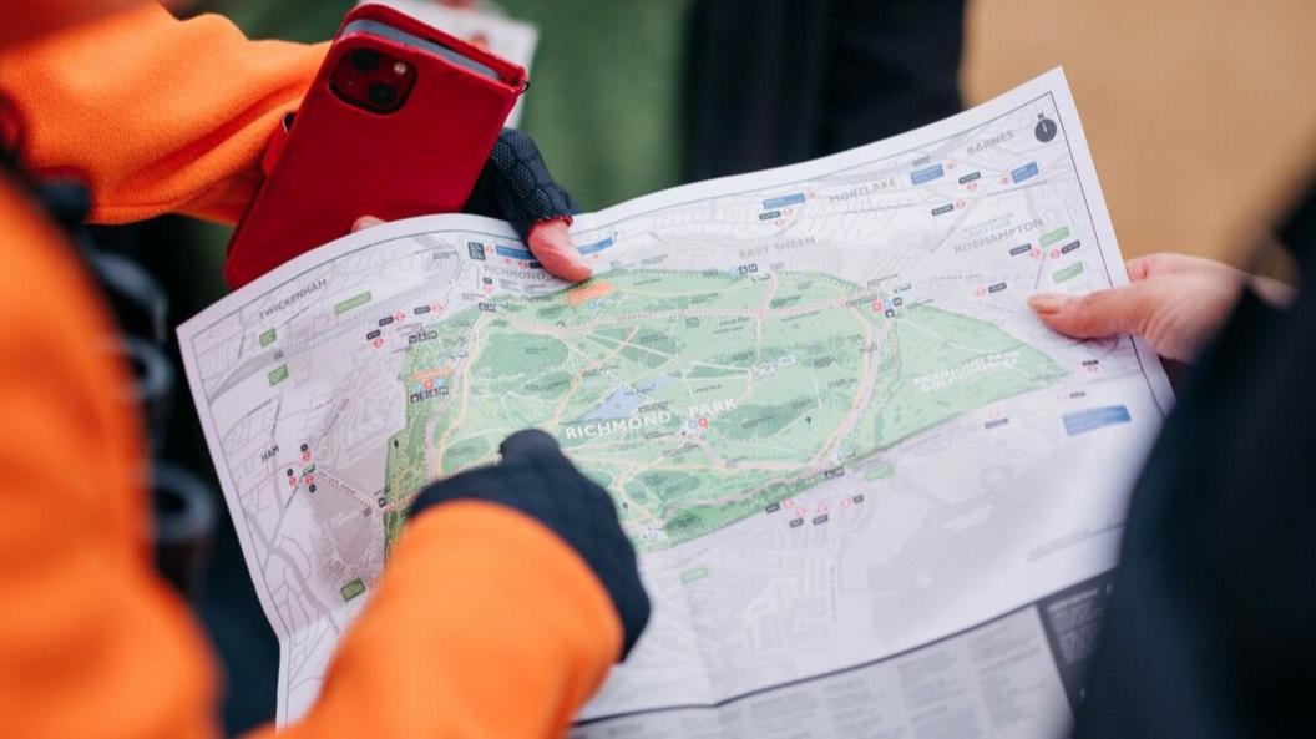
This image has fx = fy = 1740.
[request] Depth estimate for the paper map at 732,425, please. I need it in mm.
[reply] around 751 mm
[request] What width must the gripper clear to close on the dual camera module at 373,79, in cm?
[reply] around 2.7 cm
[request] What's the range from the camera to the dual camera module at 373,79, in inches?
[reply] around 30.7 in
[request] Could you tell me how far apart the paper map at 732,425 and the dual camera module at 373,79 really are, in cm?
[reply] around 22.4 cm
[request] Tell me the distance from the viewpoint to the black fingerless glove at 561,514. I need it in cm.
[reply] around 63.9 cm
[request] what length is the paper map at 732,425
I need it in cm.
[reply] around 41.3 cm
